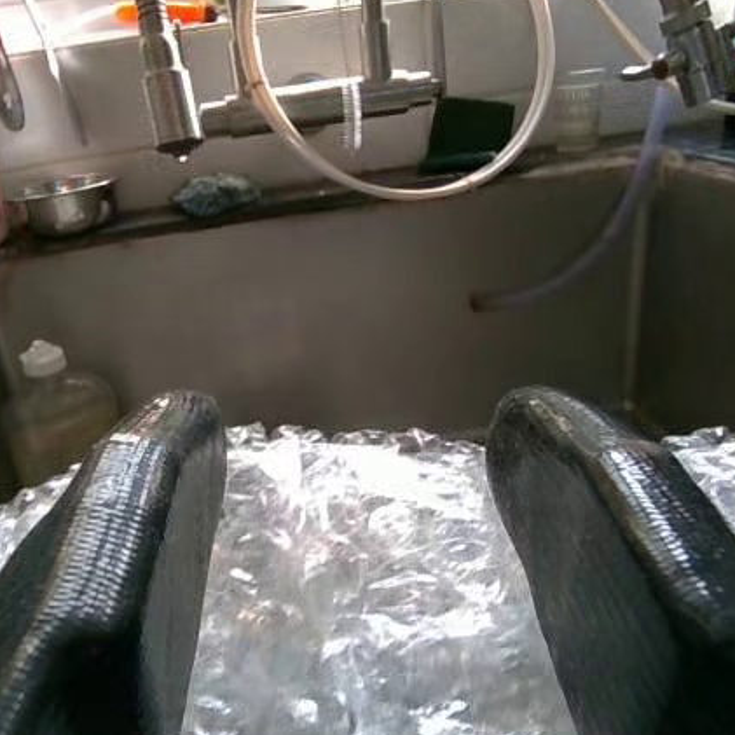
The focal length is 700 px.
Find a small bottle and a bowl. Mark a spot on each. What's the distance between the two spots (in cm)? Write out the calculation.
Small bottle: at (63, 412), depth ≈ 50.7 cm
Bowl: at (63, 206), depth ≈ 51.5 cm
Difference in the image plane ≈ 15.3 cm
Depth difference = 51.5 − 50.7 = 0.8 cm
Straight-line distance = √(difference in the image plane² + depth difference²) = √(15.3² + 0.8²) = 15.3 cm
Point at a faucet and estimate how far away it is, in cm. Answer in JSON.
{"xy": [388, 89], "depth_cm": 50.8}
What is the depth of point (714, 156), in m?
0.476
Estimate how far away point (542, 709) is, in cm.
8.7
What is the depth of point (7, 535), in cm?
12.5
